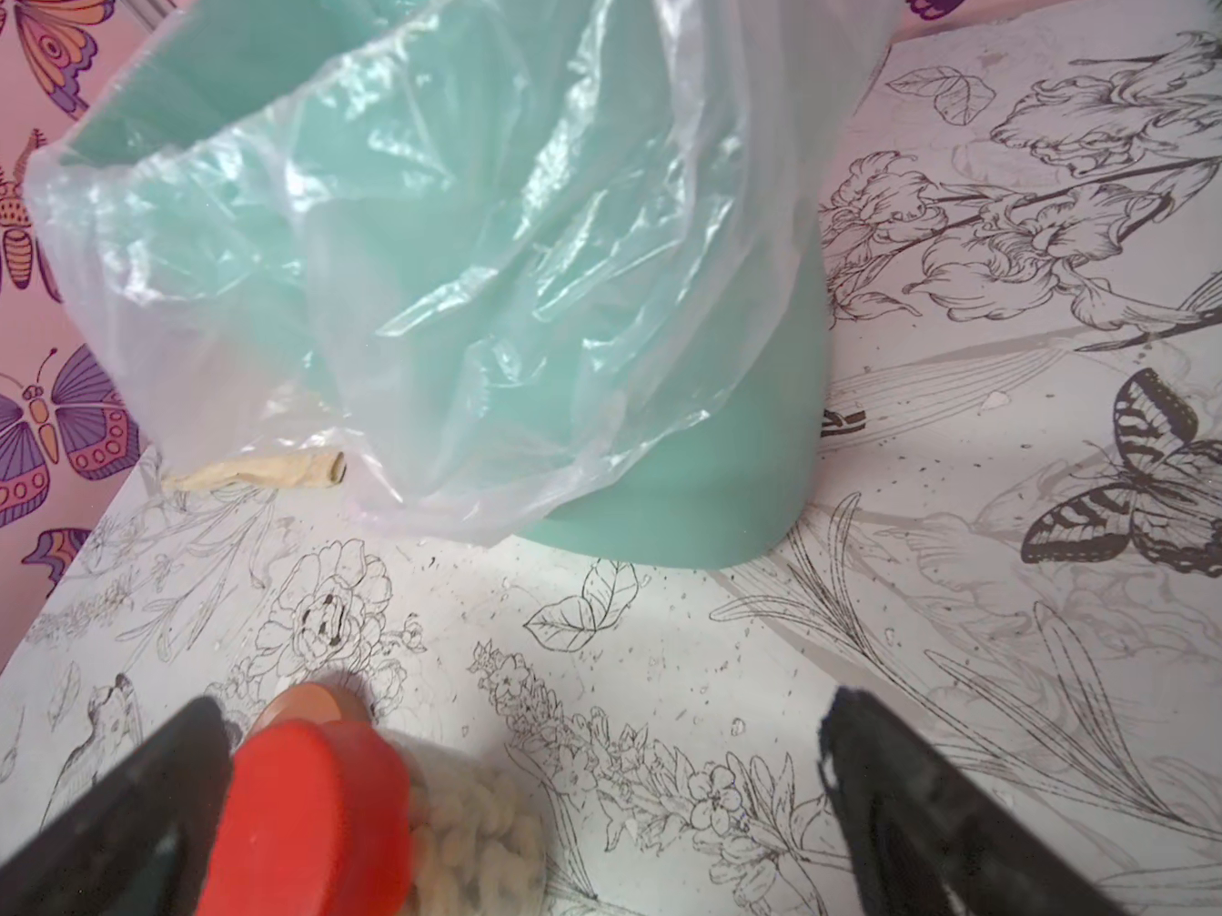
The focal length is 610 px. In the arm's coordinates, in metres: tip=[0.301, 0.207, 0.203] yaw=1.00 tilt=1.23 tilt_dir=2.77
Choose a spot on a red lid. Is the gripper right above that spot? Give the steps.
Red lid: pixel (313, 850)
Going straight down, the gripper lands at: (785, 862)
Gap right in the picture ~ -0.104 m
Gap up in the picture ~ -0.005 m
Picture right, in the arm's axes = (cos(yaw), sin(yaw)) = (cos(1.00), sin(1.00)) = (0.540, 0.841)
Picture up, in the arm's axes = (-sin(yaw), cos(yaw)) = (-0.841, 0.540)
Move = gap right * picture right + gap up * picture up = -0.104 * (0.540, 0.841) + (-0.005) * (-0.841, 0.540) = (-0.052, -0.090) m
Target = tip + move = (0.301, 0.207) + (-0.052, -0.090) = (0.249, 0.117) m
Length of the move = sqrt((-0.052)**2 + (-0.090)**2) = 0.104 m
Lined up (within 0.02 m)? 0.104 >= 0.02, so no
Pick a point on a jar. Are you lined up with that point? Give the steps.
Jar: pixel (379, 835)
Going straight down, the gripper lands at: (785, 862)
Gap right in the picture ~ -0.093 m
Gap up in the picture ~ -0.001 m
Picture right, in the arm's axes = (cos(yaw), sin(yaw)) = (cos(1.00), sin(1.00)) = (0.540, 0.841)
Picture up, in the arm's axes = (-sin(yaw), cos(yaw)) = (-0.841, 0.540)
Move = gap right * picture right + gap up * picture up = -0.093 * (0.540, 0.841) + (-0.001) * (-0.841, 0.540) = (-0.049, -0.079) m
Target = tip + move = (0.301, 0.207) + (-0.049, -0.079) = (0.252, 0.128) m
Length of the move = sqrt((-0.049)**2 + (-0.079)**2) = 0.093 m
Lined up (within 0.02 m)? 0.093 >= 0.02, so no
